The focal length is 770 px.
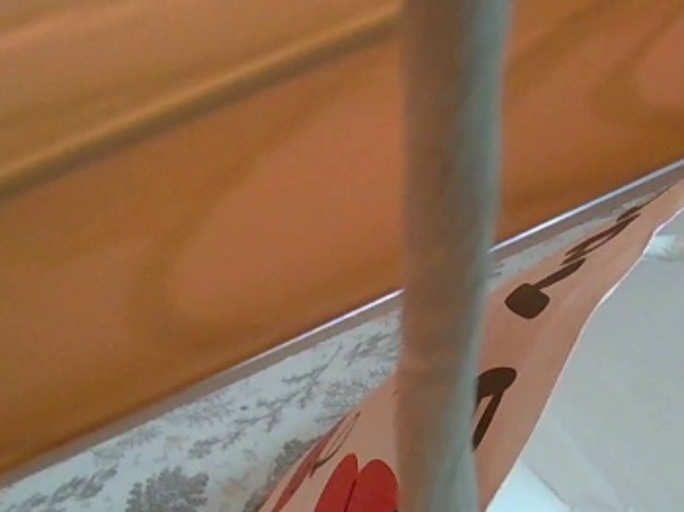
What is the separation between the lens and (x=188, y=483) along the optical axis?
1.623 feet

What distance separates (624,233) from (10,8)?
43.0cm

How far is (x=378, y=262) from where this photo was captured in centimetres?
60.5

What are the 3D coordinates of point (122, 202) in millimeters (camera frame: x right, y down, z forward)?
(-144, -35, 532)

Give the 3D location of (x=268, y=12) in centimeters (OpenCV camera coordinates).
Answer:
(-4.5, -15.3, 50.1)

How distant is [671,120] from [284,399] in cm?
39.0

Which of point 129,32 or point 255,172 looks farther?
point 255,172

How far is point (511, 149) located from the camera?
0.592 meters

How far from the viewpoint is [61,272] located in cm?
54.2

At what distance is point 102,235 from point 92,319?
66mm

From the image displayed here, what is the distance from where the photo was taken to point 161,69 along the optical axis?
0.500 metres

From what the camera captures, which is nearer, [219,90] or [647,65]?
[219,90]

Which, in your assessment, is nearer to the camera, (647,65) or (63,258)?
(63,258)

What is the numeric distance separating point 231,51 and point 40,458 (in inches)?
12.96

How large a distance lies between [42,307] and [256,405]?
16.2 cm

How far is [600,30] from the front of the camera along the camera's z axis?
565 mm

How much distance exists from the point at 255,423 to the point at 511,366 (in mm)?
428

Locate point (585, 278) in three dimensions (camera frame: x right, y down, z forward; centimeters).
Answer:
(3.9, 0.4, 11.9)

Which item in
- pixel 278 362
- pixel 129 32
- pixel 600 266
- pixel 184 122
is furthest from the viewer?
pixel 278 362

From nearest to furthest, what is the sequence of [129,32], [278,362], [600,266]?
[600,266] < [129,32] < [278,362]

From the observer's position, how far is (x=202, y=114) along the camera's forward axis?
1.704 ft

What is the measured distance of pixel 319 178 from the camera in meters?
0.561

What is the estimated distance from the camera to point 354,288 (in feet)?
1.997
